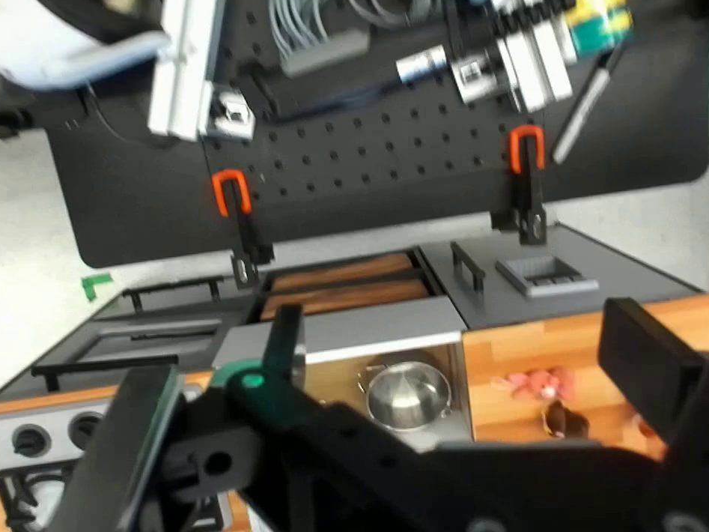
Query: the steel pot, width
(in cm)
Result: 12.2 centimeters
